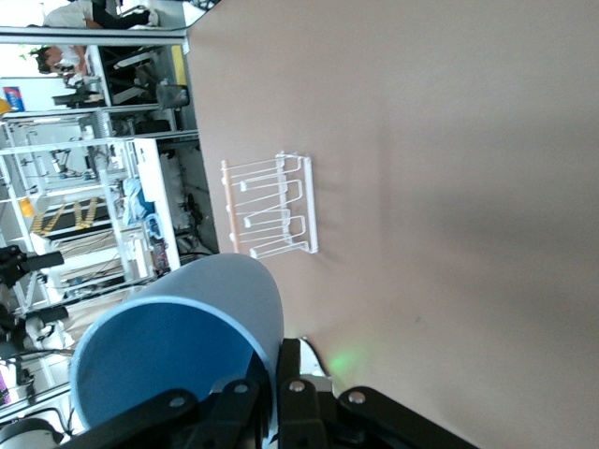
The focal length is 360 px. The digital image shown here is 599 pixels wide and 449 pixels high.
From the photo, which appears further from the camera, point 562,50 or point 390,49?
point 390,49

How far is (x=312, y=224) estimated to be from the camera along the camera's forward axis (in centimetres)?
86.6

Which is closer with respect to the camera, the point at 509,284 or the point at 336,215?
the point at 509,284

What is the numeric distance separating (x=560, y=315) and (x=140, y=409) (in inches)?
19.46

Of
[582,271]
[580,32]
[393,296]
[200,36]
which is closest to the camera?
[580,32]

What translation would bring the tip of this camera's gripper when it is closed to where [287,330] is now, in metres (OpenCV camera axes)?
(-0.034, 0.274, 0.989)

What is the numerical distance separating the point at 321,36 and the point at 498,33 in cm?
35.6

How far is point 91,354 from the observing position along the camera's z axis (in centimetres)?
14.0

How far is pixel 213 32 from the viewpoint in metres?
1.13

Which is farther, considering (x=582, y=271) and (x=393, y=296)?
(x=393, y=296)

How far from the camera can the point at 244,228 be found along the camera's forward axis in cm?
111.8

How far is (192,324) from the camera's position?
19.8cm

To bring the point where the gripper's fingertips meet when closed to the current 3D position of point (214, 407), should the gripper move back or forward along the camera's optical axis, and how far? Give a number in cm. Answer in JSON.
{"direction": "back", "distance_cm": 5.7}

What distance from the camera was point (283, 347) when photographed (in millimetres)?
148

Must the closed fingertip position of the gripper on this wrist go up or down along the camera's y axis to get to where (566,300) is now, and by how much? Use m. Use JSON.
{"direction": "down", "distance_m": 0.029}

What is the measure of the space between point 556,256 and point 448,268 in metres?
0.16

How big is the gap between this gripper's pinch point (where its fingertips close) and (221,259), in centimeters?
5.4

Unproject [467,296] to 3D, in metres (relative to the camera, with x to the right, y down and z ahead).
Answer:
(0.250, 0.107, 0.544)

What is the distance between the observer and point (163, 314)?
0.18 meters

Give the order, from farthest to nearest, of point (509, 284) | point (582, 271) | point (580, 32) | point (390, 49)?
point (390, 49)
point (509, 284)
point (582, 271)
point (580, 32)

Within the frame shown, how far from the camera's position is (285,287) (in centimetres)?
109.1

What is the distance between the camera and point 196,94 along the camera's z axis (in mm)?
1405

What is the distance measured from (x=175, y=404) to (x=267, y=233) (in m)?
0.95

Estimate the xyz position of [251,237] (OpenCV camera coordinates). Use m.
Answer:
(-0.154, 0.034, 1.106)

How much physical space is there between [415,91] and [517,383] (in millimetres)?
447

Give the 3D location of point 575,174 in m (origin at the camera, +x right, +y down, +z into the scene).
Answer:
(0.299, -0.056, 0.393)

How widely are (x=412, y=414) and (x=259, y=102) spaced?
3.144 feet
